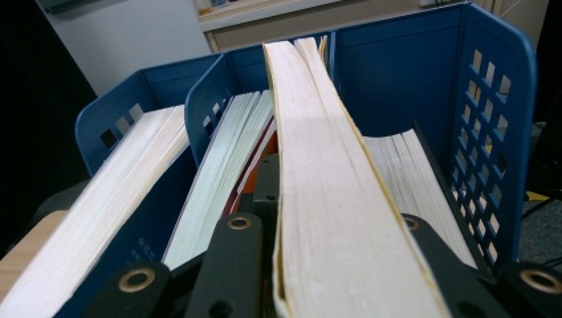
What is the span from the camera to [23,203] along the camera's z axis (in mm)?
1417

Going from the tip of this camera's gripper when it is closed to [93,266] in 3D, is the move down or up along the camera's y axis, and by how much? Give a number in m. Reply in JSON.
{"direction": "down", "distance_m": 0.037}

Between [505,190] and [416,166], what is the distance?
0.04 metres

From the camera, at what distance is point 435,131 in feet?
0.76

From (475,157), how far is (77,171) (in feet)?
5.87

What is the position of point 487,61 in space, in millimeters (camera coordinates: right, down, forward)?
(113, -54, 155)

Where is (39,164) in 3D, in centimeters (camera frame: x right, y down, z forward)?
(-121.7, 2.7, 144.2)

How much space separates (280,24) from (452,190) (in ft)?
3.99

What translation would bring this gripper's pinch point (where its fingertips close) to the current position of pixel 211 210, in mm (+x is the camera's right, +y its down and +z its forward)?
(-39, 14, 16)

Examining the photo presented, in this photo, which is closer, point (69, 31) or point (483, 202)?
point (483, 202)

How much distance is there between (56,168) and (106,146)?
164.3 centimetres

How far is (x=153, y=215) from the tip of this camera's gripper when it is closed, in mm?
93

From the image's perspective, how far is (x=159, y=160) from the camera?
6.83 inches

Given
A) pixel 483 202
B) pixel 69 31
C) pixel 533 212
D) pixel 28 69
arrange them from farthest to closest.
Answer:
pixel 69 31 → pixel 28 69 → pixel 533 212 → pixel 483 202

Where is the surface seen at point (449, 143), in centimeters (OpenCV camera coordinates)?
(13.7, -1.3, 22.9)

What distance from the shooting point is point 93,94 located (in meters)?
1.36

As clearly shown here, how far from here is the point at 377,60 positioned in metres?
0.20

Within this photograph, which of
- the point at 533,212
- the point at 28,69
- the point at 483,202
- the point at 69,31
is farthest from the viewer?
the point at 69,31

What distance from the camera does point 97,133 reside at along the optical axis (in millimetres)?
200

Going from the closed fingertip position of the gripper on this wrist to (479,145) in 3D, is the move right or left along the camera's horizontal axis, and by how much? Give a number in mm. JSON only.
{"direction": "right", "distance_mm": 114}

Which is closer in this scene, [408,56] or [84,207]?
[84,207]

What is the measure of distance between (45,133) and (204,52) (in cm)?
86.4

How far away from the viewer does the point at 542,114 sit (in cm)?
102.9

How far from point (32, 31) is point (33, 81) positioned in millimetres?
206

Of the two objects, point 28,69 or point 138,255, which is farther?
point 28,69

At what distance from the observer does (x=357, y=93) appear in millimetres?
220

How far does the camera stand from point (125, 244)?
5.42 inches
